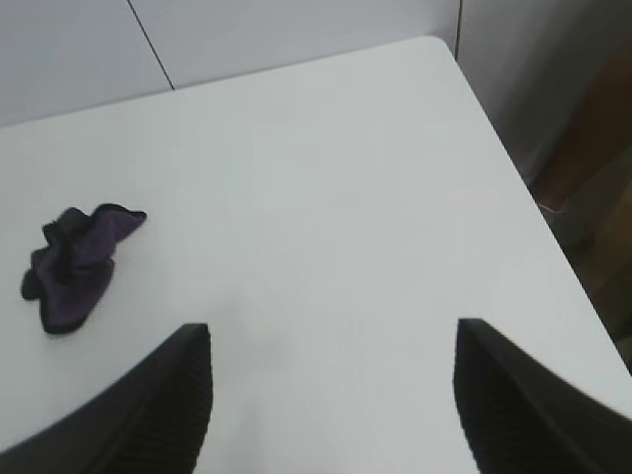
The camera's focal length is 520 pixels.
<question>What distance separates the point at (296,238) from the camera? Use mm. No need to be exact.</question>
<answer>Approximately 496 millimeters</answer>
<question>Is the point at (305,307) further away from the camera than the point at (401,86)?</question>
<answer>No</answer>
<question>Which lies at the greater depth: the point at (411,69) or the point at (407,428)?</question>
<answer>The point at (411,69)</answer>
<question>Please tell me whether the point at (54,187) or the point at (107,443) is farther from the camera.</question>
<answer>The point at (54,187)</answer>
